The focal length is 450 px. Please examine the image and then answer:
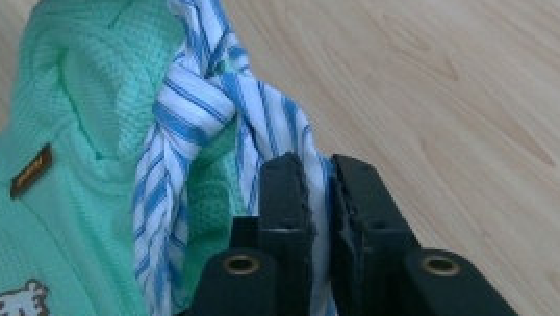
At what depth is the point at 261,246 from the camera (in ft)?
0.237

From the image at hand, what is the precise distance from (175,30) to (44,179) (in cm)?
12.7

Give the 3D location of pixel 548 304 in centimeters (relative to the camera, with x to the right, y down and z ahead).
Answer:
(12.8, 7.0, 21.5)

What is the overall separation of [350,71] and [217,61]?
0.576 ft

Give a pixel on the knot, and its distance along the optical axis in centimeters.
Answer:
[194,107], 9.5 centimeters

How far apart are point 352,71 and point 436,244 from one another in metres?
0.108

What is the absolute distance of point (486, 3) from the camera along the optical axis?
0.299 m

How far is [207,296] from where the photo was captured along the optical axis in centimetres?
6.1

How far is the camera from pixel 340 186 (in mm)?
88

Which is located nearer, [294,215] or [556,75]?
[294,215]

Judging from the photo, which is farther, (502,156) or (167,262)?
(502,156)

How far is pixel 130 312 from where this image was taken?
7.17 inches

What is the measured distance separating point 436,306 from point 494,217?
194 millimetres

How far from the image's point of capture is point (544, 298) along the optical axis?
21.6 cm

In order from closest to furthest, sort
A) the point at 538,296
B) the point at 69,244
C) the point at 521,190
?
the point at 69,244 → the point at 538,296 → the point at 521,190

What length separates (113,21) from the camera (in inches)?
4.66

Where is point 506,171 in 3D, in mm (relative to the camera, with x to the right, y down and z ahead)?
(123, 7, 245)

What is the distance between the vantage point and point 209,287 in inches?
2.44
